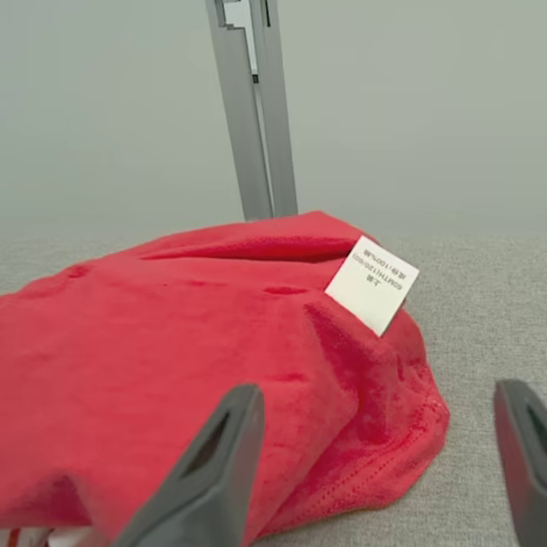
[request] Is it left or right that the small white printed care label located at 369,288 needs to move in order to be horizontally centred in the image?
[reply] left
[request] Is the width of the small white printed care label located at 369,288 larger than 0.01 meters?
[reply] Yes.
